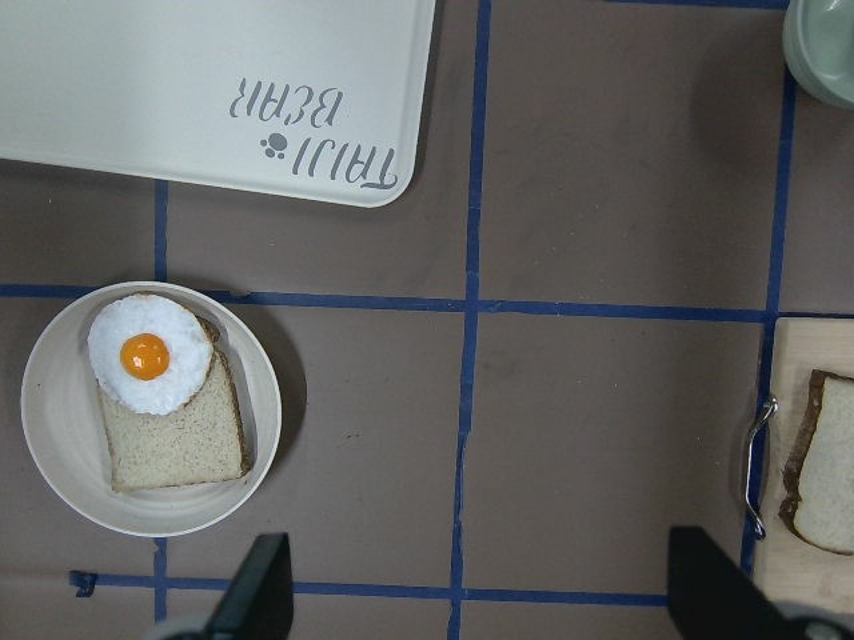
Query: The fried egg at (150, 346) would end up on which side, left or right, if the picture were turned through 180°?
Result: right
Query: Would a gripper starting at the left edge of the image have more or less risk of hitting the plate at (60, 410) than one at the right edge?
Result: more
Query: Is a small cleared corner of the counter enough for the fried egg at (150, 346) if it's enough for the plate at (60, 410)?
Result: yes
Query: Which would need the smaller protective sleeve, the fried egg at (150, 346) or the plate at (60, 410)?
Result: the fried egg
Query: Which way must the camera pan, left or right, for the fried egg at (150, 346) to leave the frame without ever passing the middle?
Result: right
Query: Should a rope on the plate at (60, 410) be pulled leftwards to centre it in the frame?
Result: no
